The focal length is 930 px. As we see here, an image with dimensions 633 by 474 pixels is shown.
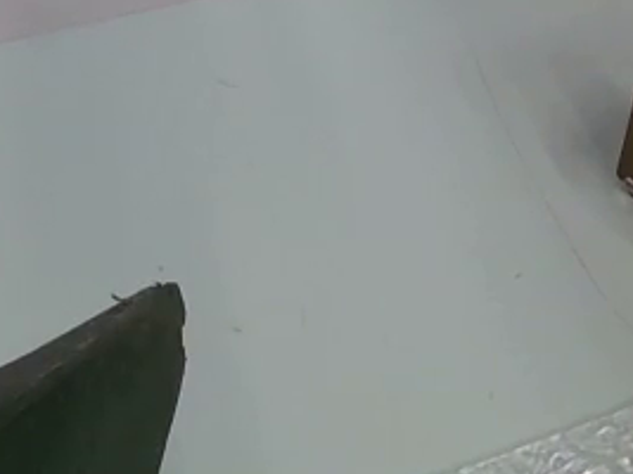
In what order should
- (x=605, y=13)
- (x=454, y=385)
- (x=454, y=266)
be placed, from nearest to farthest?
(x=454, y=385)
(x=454, y=266)
(x=605, y=13)

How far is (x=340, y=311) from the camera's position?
0.47m

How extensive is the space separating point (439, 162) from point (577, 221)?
8.3cm

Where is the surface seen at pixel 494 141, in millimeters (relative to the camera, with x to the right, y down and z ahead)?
(101, -54, 514)

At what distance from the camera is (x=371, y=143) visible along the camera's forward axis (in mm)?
522

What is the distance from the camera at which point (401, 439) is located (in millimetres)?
427

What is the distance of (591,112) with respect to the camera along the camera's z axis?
51.9 cm

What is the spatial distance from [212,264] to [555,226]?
7.07 inches

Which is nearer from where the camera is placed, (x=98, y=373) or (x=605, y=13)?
(x=98, y=373)

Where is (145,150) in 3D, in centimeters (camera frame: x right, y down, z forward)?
(-9.3, -4.9, 53.6)

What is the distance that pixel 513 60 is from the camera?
54.6 cm

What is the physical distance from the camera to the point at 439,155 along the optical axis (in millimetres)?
513

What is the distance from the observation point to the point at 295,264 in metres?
0.48

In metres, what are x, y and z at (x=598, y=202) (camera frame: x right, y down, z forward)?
(0.152, -0.018, 0.484)

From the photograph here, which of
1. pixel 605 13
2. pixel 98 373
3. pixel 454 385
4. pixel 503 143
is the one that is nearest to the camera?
pixel 98 373

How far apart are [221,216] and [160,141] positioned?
0.216 feet

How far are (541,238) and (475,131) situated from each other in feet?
0.26

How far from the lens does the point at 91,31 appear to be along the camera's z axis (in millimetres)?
592

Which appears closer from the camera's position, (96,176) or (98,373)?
(98,373)

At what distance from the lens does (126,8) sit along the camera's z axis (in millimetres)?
596

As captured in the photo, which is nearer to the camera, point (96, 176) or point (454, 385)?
point (454, 385)

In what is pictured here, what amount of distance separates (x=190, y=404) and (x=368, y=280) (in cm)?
10.3

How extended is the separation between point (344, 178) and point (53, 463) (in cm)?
40.9
